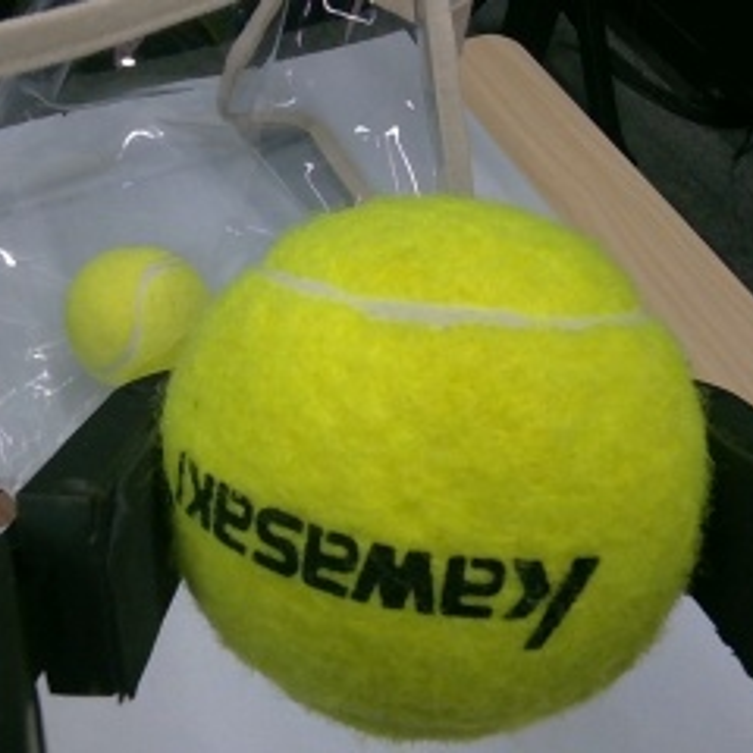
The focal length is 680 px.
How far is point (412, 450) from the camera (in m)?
0.06
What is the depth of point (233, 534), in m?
0.07
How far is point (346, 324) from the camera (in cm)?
6.7
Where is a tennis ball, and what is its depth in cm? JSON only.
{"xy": [437, 447], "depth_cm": 6.2}
